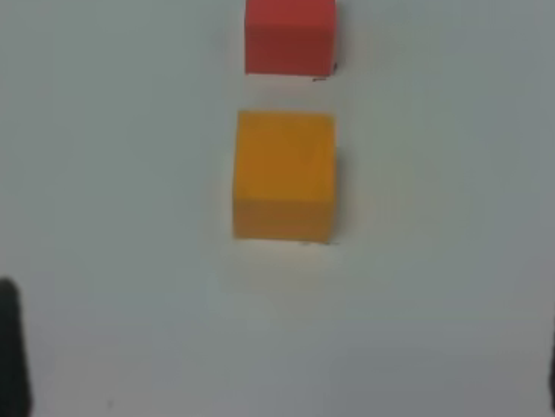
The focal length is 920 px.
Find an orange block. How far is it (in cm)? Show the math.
Pixel: (284, 187)
Edge pixels: (283, 239), (287, 113)
Size in pixels = √((287 - 283)² + (239 - 113)²) = 126 px
True size ≈ 5.3 cm
Depth = focal length × true size / size in pixels = 920 × 5.3 / 126 = 38.7 cm
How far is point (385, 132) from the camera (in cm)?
42.6
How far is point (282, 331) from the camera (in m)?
0.373
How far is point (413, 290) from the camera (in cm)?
38.3
